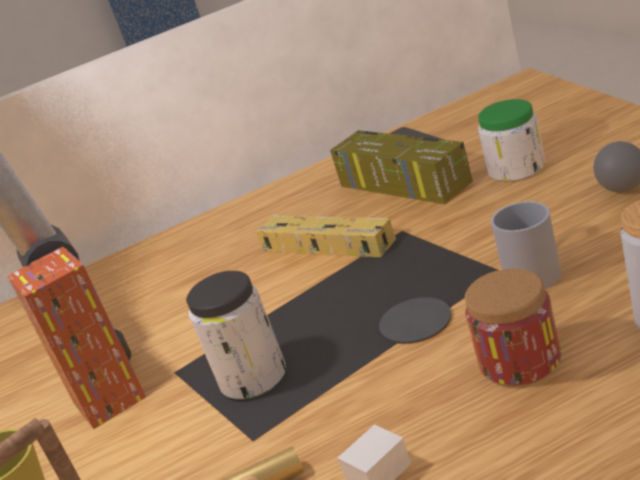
Going by depth from the camera, is the jar located at (235, 334) the nearer one relative to the ball located at (618, 166)?
yes
I'm trying to figure out if point (258, 361) or the box located at (403, 165) is closer to the camera. Which?
point (258, 361)
Of point (71, 130) and point (219, 314), which sits deeper in the scene?
point (71, 130)
Between point (561, 468) and point (382, 117), which is further from where the shot was taken?
point (382, 117)
From the camera, how far is point (505, 401)? Round it. Spell it out.
ninety-six centimetres
